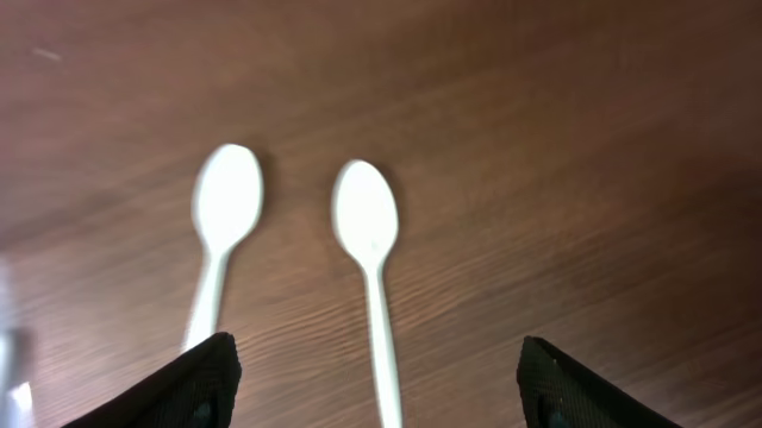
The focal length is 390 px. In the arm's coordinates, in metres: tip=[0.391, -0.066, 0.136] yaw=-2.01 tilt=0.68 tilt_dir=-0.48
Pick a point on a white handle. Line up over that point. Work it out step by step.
White handle: at (382, 344)
Spot straight below the gripper: (371, 328)
Gap right in the image ≈ 0.007 m
Gap up in the image ≈ -0.010 m
Image right, in the arm's axes = (cos(yaw), sin(yaw)) = (cos(-2.01), sin(-2.01)) = (-0.425, -0.905)
Image up, in the arm's axes = (-sin(yaw), cos(yaw)) = (0.905, -0.425)
Move = gap right · image right + gap up · image up = 0.007 · (-0.425, -0.905) + (-0.010) · (0.905, -0.425) = (-0.012, -0.002) m
Target = tip + move = (0.391, -0.066) + (-0.012, -0.002) = (0.379, -0.068) m
Length of the move = √((-0.012)² + (-0.002)²) = 0.012 m
Lined up already (within 0.02 m)? 0.012 < 0.02, so yes
